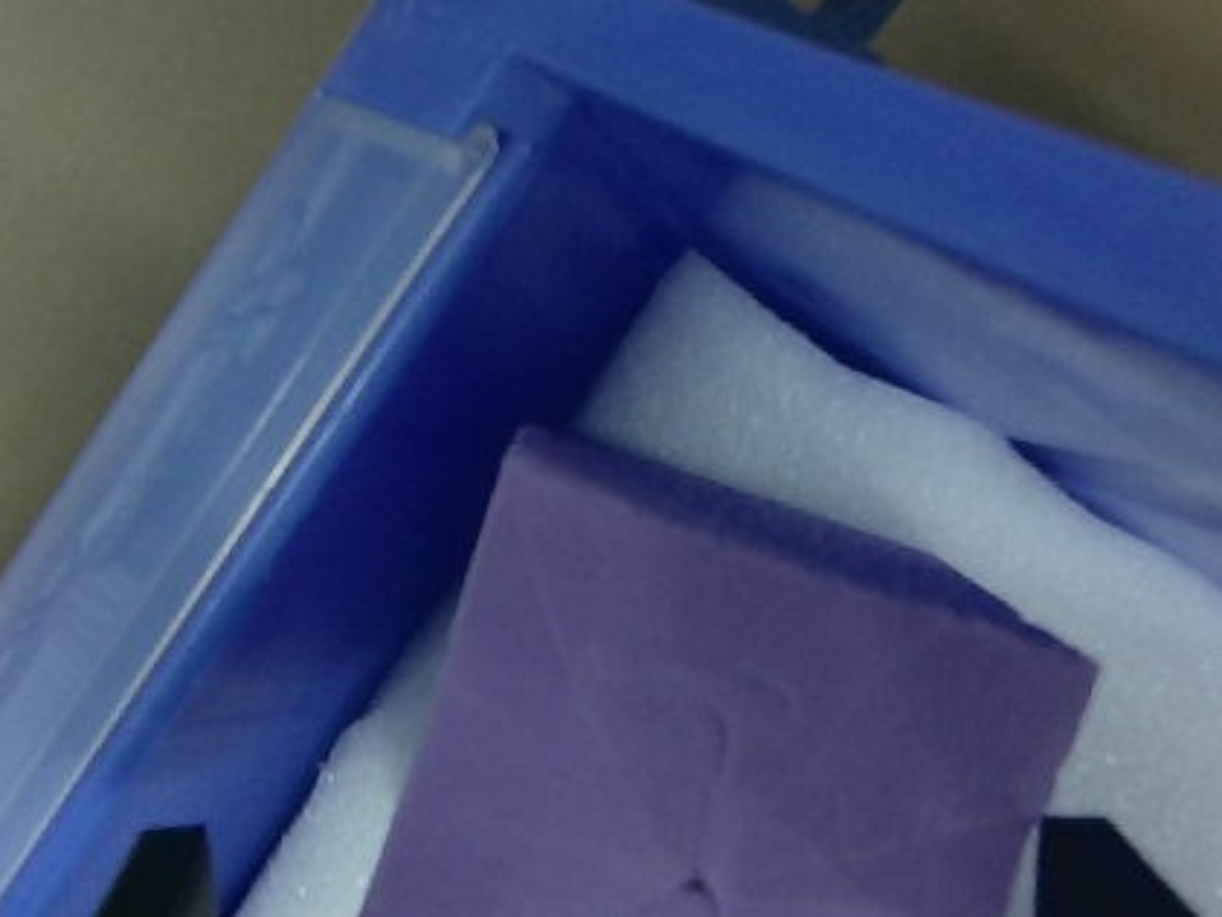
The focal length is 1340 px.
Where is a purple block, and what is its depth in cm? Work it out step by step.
Position in the image: (724, 793)
Opposite edges: (425, 729), (1005, 916)
Apparent size = √((1005 - 425)² + (916 - 729)²) = 609 px
True size ≈ 5.8 cm
Depth = focal length × true size / apparent size = 1340 × 5.8 / 609 = 12.8 cm
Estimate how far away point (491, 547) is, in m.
0.130
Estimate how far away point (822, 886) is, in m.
0.128
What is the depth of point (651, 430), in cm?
19.1
